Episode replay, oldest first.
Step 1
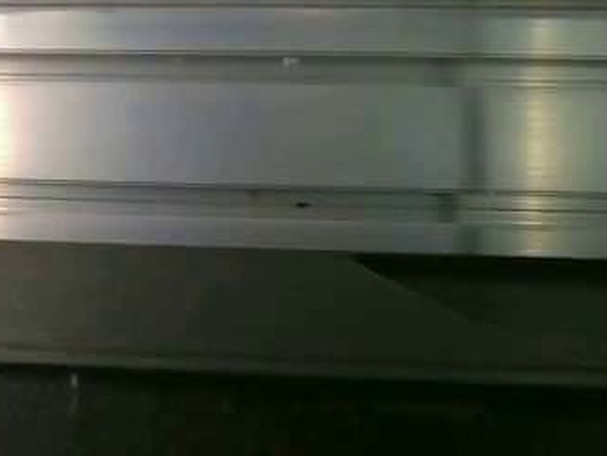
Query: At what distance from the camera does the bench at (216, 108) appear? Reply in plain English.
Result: From the look of it, the bench at (216, 108) is 229 mm from the camera.
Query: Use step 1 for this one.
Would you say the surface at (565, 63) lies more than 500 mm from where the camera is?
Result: No.
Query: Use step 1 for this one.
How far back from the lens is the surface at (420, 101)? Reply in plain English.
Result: Looking through the camera, the surface at (420, 101) is about 231 mm away.
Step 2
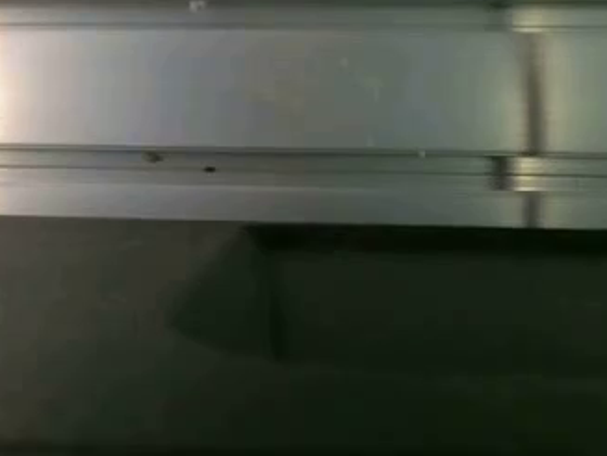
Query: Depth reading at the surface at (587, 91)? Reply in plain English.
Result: The surface at (587, 91) has a depth from the camera of 208 mm.
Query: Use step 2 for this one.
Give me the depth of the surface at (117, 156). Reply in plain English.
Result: Measured from the camera, the surface at (117, 156) is 206 mm away.
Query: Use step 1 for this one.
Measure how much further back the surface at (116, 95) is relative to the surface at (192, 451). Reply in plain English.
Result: The range offset of the surface at (116, 95) beyond the surface at (192, 451) is 182 mm.
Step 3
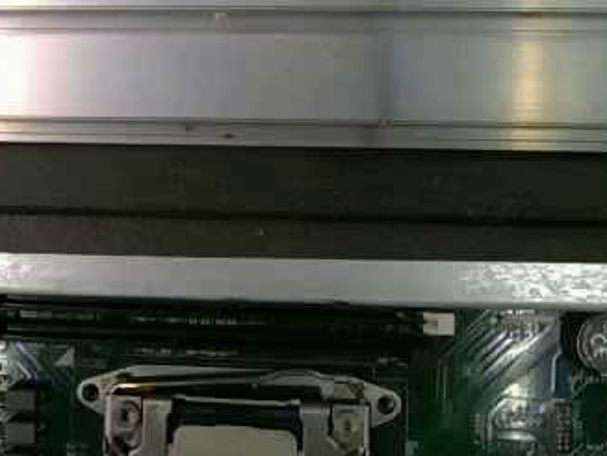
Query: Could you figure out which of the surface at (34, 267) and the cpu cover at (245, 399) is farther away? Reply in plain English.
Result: Comparing how far the surface at (34, 267) and the cpu cover at (245, 399) are from the camera, the farther is the cpu cover at (245, 399).
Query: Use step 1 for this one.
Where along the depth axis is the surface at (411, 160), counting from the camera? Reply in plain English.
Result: The surface at (411, 160) is at a depth of 233 mm.
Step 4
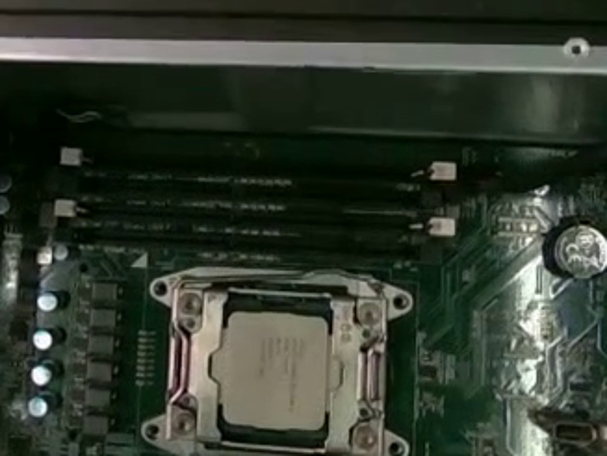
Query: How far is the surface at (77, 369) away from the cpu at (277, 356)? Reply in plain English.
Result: As the crow flies, the surface at (77, 369) to the cpu at (277, 356) is 80 mm.
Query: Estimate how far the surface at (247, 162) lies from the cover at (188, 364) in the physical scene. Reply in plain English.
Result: The cover at (188, 364) and the surface at (247, 162) are 82 mm apart.
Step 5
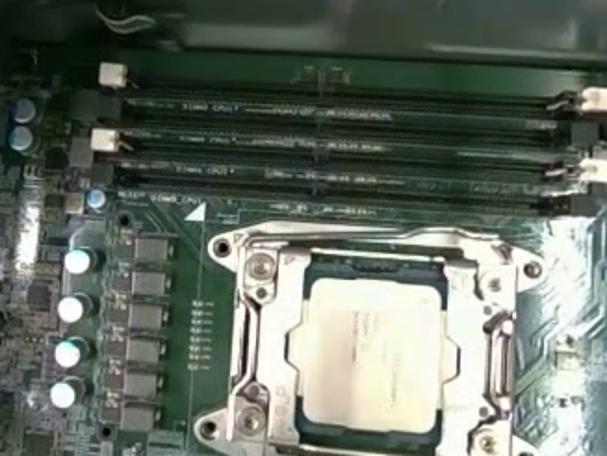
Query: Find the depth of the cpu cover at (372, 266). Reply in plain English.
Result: Relative to the camera, the cpu cover at (372, 266) sits at a depth of 229 mm.
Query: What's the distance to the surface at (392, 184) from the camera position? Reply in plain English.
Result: The camera is separated from the surface at (392, 184) by 232 mm.
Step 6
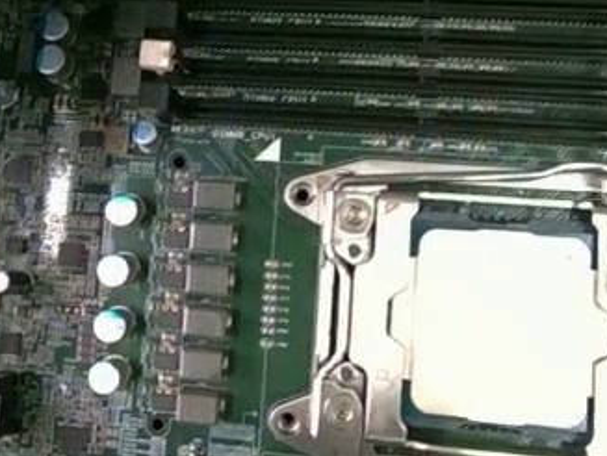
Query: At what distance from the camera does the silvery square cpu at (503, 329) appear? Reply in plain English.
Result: The range from the camera to the silvery square cpu at (503, 329) is 176 mm.
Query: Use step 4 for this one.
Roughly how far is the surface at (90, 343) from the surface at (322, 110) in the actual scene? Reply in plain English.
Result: The 3D distance between the surface at (90, 343) and the surface at (322, 110) comes to 128 mm.
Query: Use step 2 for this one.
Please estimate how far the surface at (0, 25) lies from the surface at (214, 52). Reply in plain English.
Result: The Euclidean distance from the surface at (0, 25) to the surface at (214, 52) measures 60 mm.
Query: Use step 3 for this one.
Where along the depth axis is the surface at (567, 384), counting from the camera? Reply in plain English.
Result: The range from the camera to the surface at (567, 384) is 243 mm.
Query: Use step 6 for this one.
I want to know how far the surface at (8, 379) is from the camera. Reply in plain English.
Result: The estimated depth of the surface at (8, 379) from the camera is 181 mm.
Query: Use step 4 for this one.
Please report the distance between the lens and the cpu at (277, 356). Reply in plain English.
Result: The camera is separated from the cpu at (277, 356) by 286 mm.
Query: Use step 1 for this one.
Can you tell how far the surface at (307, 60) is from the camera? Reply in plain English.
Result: The surface at (307, 60) appears at a camera distance of 227 mm.
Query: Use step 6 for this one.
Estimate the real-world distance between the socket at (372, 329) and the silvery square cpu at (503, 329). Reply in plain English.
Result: distance from the socket at (372, 329) to the silvery square cpu at (503, 329) is roughly 29 mm
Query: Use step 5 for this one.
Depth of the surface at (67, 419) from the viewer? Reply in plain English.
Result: The camera's distance to the surface at (67, 419) comes out to 230 mm.
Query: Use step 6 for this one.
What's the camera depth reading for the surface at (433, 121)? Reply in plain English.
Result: The distance from the camera to the surface at (433, 121) is 185 mm.
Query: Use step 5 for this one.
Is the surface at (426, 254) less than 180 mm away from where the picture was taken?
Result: No.
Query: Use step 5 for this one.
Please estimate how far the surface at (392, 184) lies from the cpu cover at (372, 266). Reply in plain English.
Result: The distance of the surface at (392, 184) from the cpu cover at (372, 266) is about 26 mm.
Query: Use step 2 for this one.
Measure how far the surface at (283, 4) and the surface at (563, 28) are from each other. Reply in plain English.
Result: Straight-line distance, the surface at (283, 4) to the surface at (563, 28): 76 mm.
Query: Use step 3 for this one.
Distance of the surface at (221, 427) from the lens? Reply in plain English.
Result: From the look of it, the surface at (221, 427) is 234 mm from the camera.
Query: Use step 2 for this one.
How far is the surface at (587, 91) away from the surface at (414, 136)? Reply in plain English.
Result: From the surface at (587, 91) to the surface at (414, 136) it is 48 mm.
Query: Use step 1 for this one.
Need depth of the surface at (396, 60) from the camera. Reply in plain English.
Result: The camera's distance to the surface at (396, 60) comes out to 228 mm.
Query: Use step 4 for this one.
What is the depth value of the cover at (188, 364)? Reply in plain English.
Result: The estimated depth of the cover at (188, 364) from the camera is 288 mm.
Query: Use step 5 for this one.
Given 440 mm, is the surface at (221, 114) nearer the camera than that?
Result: Yes.
